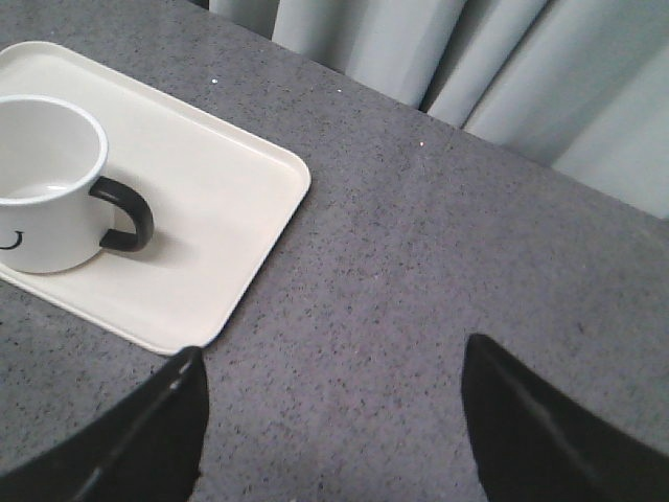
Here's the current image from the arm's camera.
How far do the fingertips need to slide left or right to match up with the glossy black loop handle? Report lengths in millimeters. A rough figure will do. 145 to the left
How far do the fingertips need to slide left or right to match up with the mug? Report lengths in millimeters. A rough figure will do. 164 to the left
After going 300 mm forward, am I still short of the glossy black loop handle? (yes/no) No.
